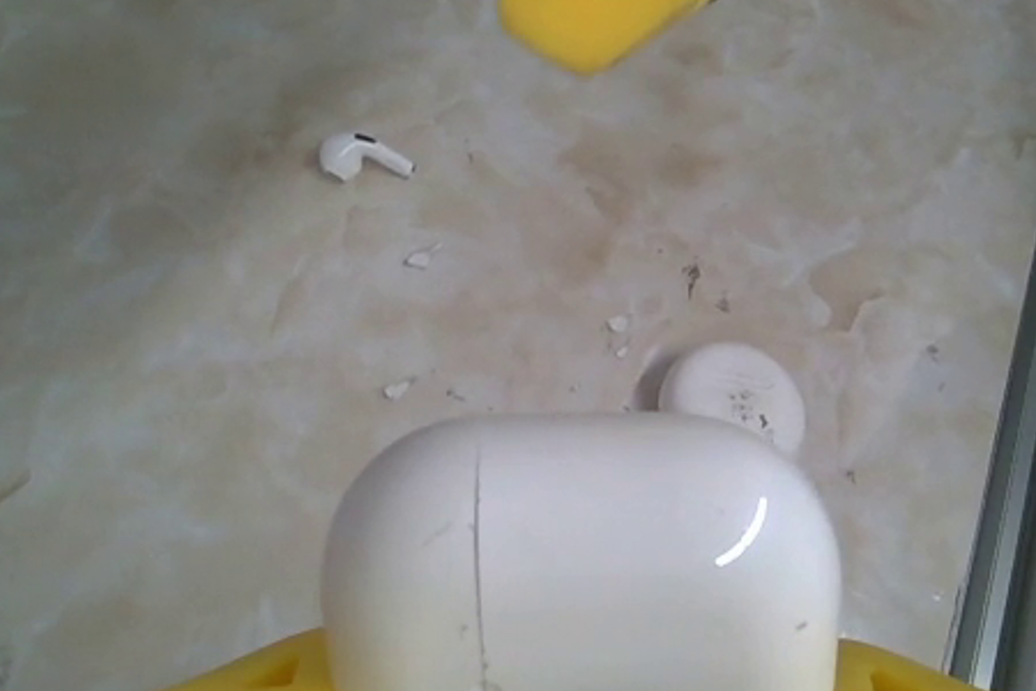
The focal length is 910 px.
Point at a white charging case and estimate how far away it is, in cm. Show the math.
Pixel: (581, 611)
Edges: (332, 659), (834, 659)
Apparent span = 834 - 332 = 502 px
True span ~ 4.0 cm
Distance from the camera = focal length * true span / apparent span = 910 * 4.0 / 502 = 7.3 cm
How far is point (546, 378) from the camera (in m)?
0.30
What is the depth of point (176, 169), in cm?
30.8
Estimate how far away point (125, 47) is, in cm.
32.9
